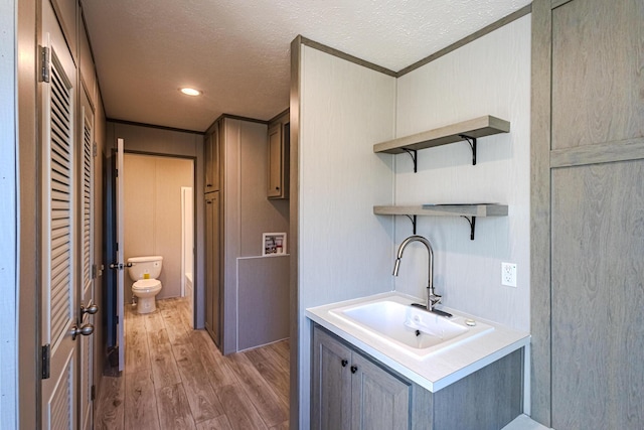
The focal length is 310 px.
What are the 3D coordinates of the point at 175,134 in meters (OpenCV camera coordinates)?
(-1.67, -0.92, 3.58)

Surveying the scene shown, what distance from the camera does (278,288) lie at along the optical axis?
3410 millimetres

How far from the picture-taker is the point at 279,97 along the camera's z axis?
263 centimetres

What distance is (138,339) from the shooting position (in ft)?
11.3

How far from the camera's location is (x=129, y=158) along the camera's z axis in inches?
187

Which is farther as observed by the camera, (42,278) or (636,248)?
(636,248)

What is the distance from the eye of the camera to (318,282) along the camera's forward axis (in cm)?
179

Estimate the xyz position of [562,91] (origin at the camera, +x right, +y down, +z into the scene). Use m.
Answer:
(1.01, -0.52, 1.32)

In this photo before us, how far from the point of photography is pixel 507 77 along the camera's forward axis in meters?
1.52

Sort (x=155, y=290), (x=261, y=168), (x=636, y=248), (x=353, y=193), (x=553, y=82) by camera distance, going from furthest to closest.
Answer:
1. (x=155, y=290)
2. (x=261, y=168)
3. (x=353, y=193)
4. (x=553, y=82)
5. (x=636, y=248)

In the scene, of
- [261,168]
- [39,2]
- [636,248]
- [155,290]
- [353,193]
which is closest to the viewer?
[39,2]

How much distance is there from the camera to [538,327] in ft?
4.55

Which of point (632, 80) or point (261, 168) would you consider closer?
point (632, 80)

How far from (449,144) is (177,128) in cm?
300

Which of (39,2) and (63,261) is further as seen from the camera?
(63,261)

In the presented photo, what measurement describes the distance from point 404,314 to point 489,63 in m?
1.41

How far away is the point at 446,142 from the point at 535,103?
1.42 feet

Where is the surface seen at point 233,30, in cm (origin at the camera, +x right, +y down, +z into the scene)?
(-47, -98, 167)

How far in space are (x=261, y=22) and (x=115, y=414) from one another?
106 inches

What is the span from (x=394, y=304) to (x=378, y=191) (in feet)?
2.32

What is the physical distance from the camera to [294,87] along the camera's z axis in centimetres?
175

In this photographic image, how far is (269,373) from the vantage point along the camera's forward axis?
2789 millimetres

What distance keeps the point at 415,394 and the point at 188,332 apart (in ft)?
10.8
